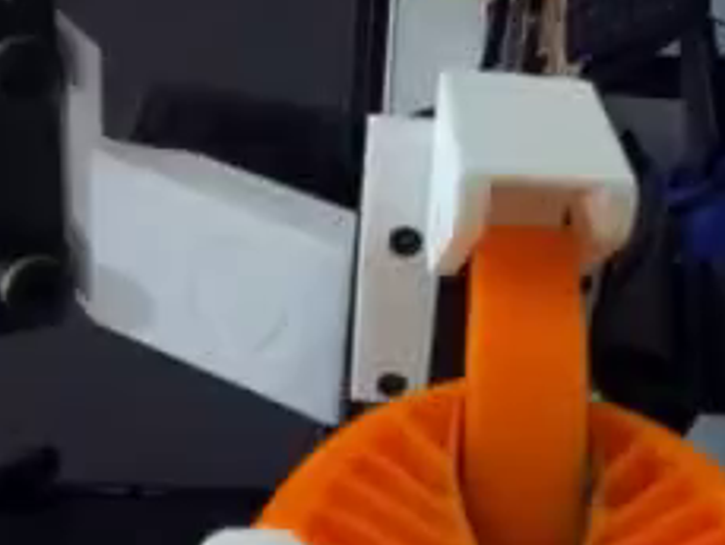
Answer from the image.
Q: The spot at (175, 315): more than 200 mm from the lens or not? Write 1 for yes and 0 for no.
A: 1
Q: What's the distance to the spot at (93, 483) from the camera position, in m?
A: 2.300 m.
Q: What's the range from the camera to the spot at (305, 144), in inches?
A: 14.4 in.
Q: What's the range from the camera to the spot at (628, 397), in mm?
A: 405 mm.
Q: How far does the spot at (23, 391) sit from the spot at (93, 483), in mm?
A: 243 mm.
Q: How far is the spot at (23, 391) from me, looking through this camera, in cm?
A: 238.8 cm.
